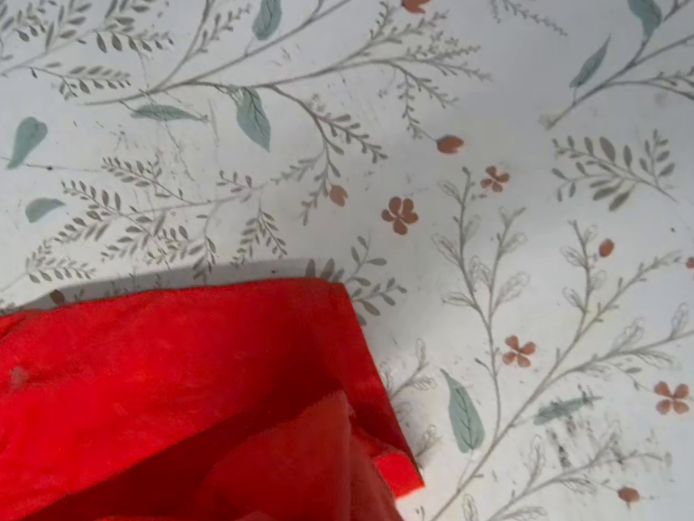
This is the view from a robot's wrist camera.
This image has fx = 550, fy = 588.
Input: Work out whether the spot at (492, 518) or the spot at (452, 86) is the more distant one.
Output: The spot at (452, 86).
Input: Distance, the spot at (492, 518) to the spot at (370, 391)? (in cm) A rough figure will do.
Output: 7 centimeters.
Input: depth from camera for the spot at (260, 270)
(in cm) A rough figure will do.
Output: 27 centimeters.
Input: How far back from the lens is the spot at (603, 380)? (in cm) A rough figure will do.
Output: 25 centimeters.
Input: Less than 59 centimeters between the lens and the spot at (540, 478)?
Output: Yes.
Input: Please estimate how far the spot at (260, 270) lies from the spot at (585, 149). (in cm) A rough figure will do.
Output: 16 centimeters.
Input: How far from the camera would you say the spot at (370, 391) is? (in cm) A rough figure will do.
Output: 24 centimeters.
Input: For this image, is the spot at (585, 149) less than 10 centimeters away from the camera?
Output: No.
